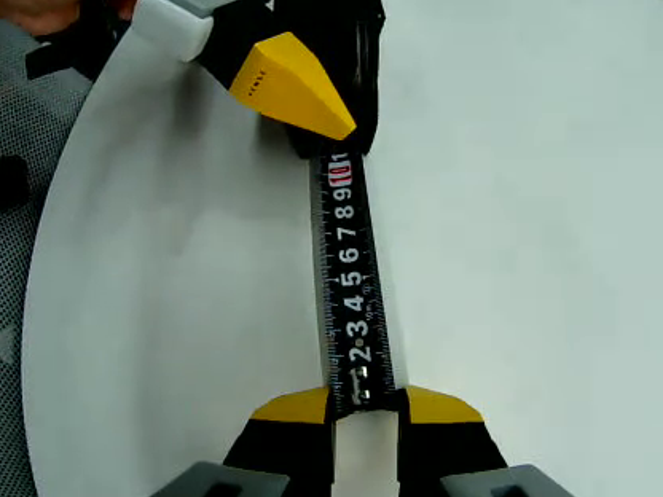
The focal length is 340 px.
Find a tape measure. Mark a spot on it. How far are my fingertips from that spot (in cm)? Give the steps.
Where the fingertips would meet: at (377, 375), depth ≈ 12.5 cm
Tape measure: at (360, 379), depth ≈ 10.7 cm
Ahead = object depth - fingertip depth = 10.7 - 12.5 = -1.8 cm
Right of the fingertips ≈ -0.6 cm
Down from the fingertips ≈ -0.7 cm
Distance = √(ahead² + right² + down²) = √((-1.8)² + (-0.6)² + (-0.7)²) = 2.0 cm
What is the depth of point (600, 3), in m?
0.277
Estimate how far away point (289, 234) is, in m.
0.154
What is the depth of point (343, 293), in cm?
12.0
